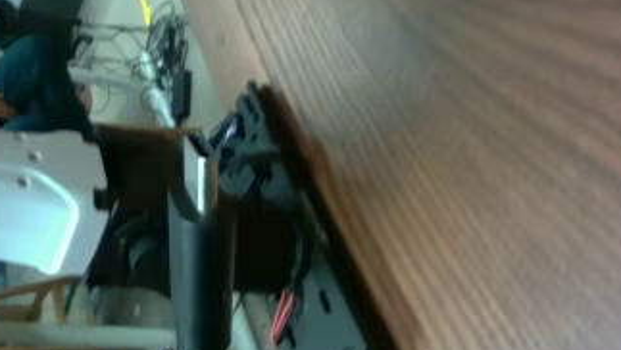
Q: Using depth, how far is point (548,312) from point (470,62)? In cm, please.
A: 13.9
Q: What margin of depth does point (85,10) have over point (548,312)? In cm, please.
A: 365.0
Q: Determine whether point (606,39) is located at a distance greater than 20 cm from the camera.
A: yes
